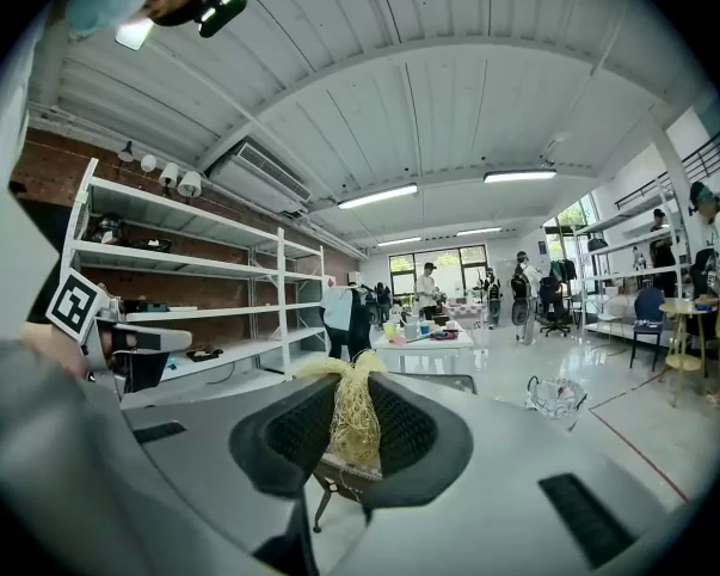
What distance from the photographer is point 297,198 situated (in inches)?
99.48

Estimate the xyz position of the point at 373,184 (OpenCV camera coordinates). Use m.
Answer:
(0.222, -1.704, 2.721)

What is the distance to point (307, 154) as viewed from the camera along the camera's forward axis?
1926 mm

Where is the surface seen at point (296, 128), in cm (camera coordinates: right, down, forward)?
(-67.7, -172.5, 149.4)

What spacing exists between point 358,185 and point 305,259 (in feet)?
5.739

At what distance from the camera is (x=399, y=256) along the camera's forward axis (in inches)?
219.92

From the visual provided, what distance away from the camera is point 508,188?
100.33 inches

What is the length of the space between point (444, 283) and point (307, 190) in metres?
4.544

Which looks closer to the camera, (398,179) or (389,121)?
(389,121)

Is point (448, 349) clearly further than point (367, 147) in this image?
No

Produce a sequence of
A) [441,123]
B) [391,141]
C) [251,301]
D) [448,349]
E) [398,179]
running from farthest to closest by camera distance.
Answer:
[398,179]
[251,301]
[391,141]
[441,123]
[448,349]

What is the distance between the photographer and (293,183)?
2118 millimetres

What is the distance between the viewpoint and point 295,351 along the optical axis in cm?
289.6

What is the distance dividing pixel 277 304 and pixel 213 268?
1.396m

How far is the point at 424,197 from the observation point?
3131 millimetres

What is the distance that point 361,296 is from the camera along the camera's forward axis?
1607 mm

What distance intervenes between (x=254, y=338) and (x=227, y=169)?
6.939 ft
